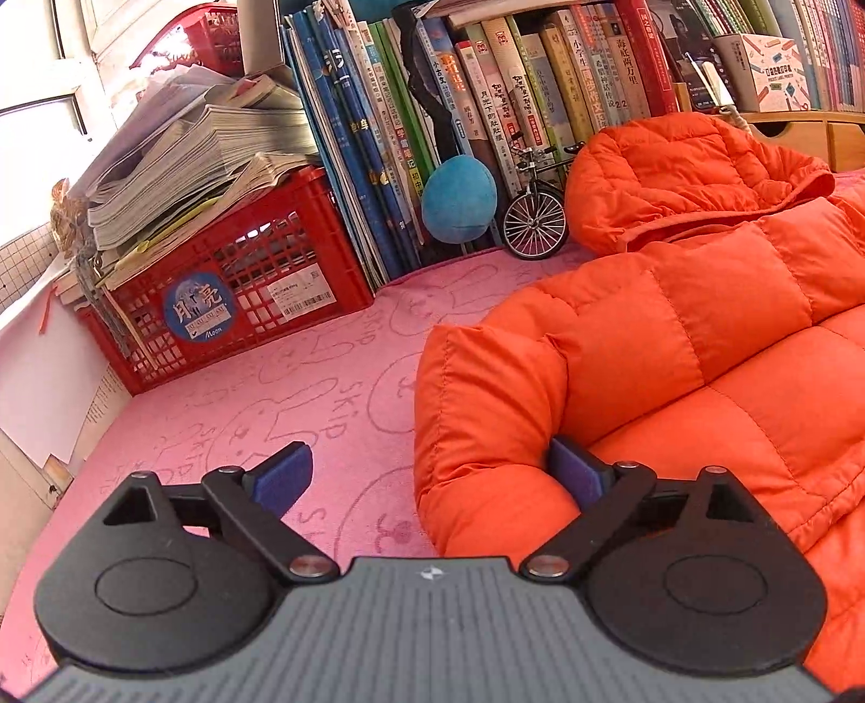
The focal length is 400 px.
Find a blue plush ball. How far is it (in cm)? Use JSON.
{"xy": [460, 198], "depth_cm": 31.7}
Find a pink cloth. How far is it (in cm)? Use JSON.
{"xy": [303, 379], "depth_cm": 29.7}
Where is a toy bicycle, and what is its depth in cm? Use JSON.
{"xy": [536, 211], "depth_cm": 33.7}
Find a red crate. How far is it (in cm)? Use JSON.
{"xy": [227, 303], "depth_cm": 37.9}
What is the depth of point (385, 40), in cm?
29.0
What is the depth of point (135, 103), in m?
0.252
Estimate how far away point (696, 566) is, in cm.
5.0
